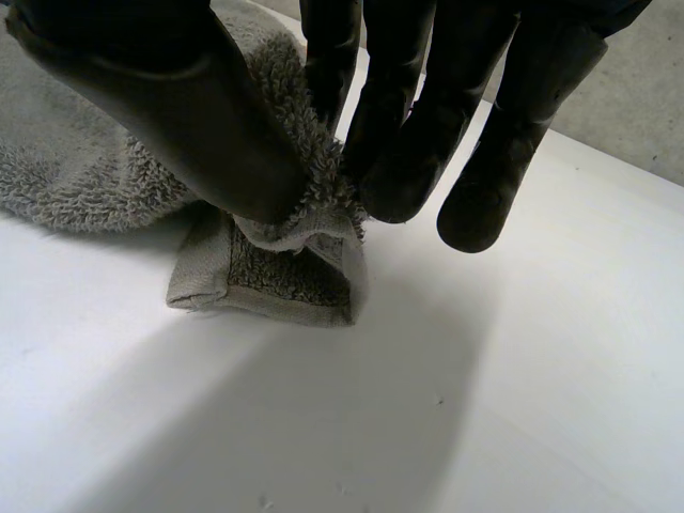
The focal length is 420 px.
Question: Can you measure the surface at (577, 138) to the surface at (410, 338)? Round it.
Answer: 54 cm.

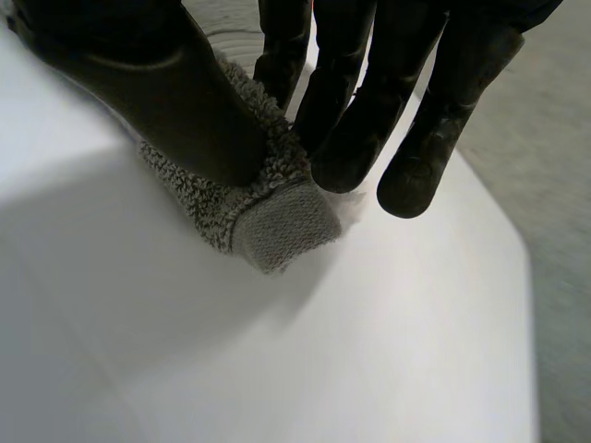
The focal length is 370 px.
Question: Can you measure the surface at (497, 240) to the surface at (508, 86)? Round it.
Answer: 21 cm.

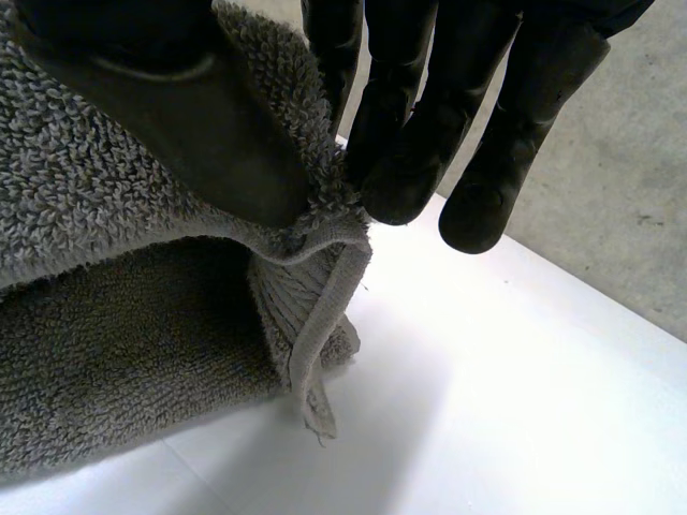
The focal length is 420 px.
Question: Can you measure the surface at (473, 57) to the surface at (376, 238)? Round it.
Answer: 30 cm.

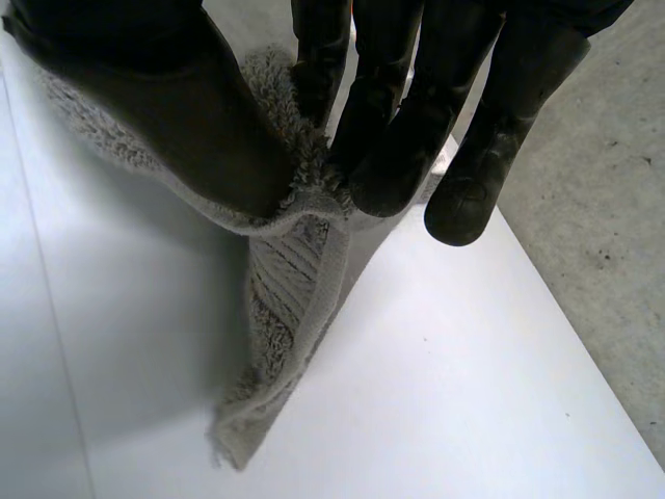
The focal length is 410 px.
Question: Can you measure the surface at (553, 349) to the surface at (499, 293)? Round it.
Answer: 9 cm.

